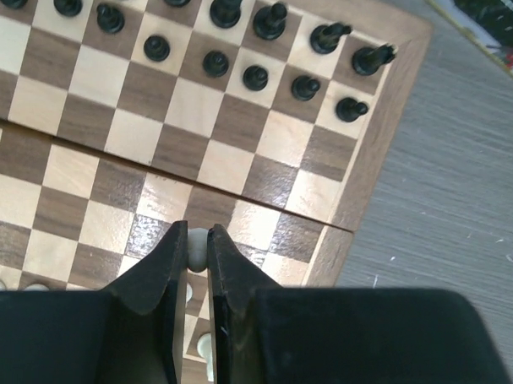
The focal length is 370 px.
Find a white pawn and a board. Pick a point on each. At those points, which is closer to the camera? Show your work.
White pawn: at (196, 233), depth ≈ 14.9 cm
Board: at (30, 66), depth ≈ 21.9 cm
Depths: 14.9 < 21.9
Closer to the camera: white pawn
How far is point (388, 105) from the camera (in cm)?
23.4
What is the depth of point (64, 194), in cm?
23.2
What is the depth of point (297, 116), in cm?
23.2
